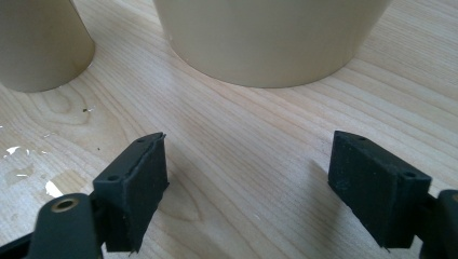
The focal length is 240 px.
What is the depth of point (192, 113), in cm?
12.3
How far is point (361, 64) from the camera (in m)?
0.14
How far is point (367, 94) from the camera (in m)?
0.13
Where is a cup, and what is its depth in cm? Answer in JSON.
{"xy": [261, 43], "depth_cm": 10.4}
